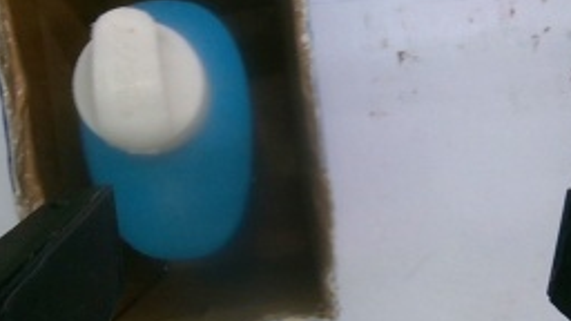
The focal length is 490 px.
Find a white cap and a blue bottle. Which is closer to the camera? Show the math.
White cap: at (139, 76), depth ≈ 11.3 cm
Blue bottle: at (181, 154), depth ≈ 14.0 cm
Compare the depths: 11.3 < 14.0
Answer: white cap
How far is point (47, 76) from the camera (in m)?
0.176
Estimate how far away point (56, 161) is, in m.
0.175
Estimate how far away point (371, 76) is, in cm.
31.7
